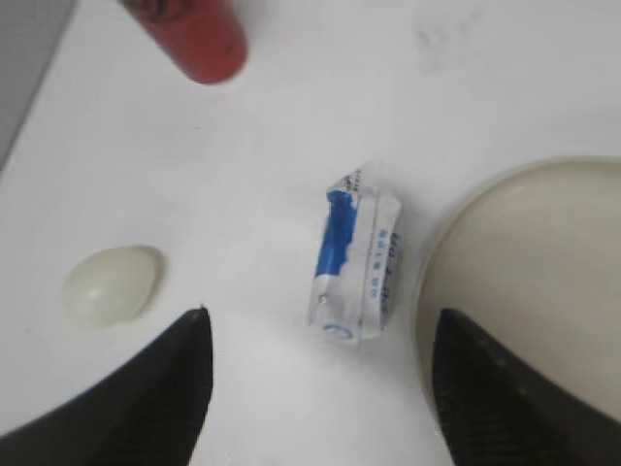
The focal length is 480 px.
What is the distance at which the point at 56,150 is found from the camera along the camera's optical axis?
345 mm

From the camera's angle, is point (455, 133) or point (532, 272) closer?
point (532, 272)

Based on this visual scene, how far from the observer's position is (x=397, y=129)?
323 millimetres

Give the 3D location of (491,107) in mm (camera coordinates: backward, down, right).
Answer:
(-321, -73, 121)

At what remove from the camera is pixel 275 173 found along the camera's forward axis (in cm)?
32.4

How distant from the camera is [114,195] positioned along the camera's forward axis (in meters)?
0.332

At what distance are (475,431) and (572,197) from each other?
0.766ft

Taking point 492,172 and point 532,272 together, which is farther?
point 492,172

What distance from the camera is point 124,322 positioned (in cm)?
31.3

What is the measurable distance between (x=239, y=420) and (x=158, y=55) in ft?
0.851

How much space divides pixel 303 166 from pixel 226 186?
0.054 m

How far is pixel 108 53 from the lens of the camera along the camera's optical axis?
35.7 centimetres

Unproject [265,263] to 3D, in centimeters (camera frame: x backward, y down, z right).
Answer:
(-31.2, 3.0, -3.0)

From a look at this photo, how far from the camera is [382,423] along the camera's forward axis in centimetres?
28.5

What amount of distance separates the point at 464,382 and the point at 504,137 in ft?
0.828

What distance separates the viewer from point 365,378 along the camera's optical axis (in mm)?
291

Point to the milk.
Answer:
(358, 267)
